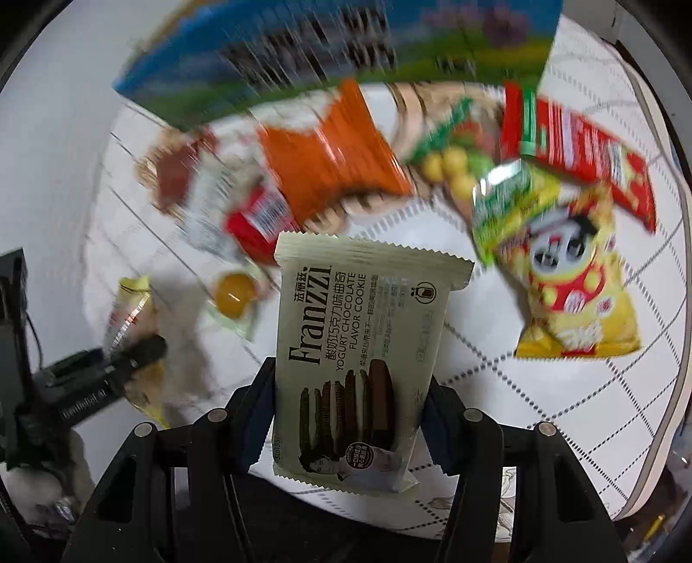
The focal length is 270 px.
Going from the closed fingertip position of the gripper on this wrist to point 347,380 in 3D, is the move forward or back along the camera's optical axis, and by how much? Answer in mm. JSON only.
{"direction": "back", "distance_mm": 39}

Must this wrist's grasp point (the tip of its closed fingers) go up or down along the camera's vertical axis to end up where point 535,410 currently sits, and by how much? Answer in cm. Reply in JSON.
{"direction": "down", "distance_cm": 4.7}

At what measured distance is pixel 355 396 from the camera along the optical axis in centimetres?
8.9

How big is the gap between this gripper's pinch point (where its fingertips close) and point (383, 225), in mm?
91

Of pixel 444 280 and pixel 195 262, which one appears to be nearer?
pixel 444 280

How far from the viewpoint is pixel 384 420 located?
0.278 feet

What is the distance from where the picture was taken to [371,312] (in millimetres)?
88

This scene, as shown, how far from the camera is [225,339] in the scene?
21.1cm

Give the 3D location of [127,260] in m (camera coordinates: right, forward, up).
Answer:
(-0.253, 0.234, 0.040)

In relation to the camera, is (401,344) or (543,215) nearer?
(401,344)

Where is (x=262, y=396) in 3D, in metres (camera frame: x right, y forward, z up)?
(-0.028, 0.085, -0.035)

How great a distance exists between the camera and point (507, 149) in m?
0.13

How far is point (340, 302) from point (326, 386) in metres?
0.03

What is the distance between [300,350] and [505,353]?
13.5cm

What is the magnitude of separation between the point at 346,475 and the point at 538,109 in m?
0.24

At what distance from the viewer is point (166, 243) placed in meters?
0.23

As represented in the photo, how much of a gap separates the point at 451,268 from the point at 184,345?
24.6cm

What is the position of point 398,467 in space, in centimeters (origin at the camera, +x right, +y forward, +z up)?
(2.1, 8.5, -6.6)

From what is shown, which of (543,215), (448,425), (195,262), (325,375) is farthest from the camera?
(195,262)

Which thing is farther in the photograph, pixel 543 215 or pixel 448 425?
pixel 543 215

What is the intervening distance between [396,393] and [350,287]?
4.0 cm

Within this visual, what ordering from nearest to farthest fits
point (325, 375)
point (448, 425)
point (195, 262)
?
point (448, 425) → point (325, 375) → point (195, 262)

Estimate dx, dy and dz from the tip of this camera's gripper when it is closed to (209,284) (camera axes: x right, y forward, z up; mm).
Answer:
(-121, 87, 45)

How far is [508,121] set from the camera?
12.5 centimetres

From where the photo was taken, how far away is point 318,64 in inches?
5.83

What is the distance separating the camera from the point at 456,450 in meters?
0.06

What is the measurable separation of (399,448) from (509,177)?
0.16m
